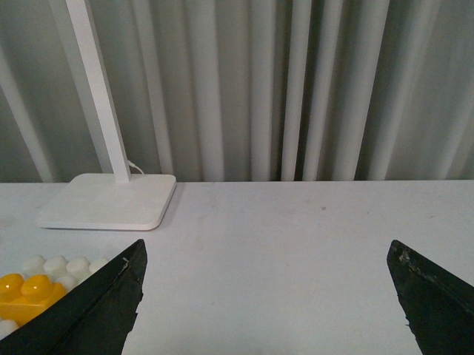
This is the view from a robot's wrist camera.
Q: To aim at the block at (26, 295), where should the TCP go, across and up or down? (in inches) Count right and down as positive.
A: -8.9, 7.2
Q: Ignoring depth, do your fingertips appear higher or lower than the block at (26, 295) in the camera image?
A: higher
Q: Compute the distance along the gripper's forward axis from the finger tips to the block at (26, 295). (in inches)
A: 4.9
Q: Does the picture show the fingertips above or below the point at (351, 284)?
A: above
